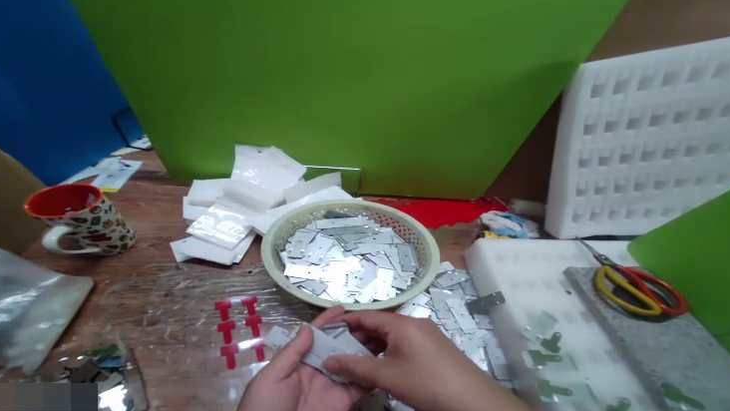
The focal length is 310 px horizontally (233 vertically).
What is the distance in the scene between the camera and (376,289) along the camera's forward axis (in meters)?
0.396

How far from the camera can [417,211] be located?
63.2 centimetres

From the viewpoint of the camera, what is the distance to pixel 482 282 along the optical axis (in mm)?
461

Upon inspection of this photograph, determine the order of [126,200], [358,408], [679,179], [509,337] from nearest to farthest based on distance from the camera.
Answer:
[358,408] < [509,337] < [679,179] < [126,200]

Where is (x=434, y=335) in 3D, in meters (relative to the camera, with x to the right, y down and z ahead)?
(0.052, 0.128, 0.220)

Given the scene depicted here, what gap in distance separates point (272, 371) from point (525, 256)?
1.349 feet

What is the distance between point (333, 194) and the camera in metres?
0.564

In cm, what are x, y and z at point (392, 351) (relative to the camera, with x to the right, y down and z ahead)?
(2.0, 14.0, 21.1)

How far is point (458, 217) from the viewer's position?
0.640 m

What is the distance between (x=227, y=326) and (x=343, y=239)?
8.57 inches

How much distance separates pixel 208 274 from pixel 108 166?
389mm

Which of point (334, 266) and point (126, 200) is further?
point (126, 200)

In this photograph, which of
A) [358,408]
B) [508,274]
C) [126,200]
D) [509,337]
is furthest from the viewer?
[126,200]

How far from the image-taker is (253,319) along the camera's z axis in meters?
0.389

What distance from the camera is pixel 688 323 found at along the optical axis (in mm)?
386

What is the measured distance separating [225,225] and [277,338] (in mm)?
296

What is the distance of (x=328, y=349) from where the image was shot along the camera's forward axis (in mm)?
247

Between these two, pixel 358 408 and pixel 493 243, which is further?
pixel 493 243

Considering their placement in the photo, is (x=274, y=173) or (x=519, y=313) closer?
(x=519, y=313)

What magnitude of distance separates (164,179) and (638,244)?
829mm

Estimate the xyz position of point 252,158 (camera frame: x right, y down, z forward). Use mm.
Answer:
(-186, -101, 531)

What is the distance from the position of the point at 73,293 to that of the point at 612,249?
79.2cm

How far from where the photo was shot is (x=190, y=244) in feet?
1.501
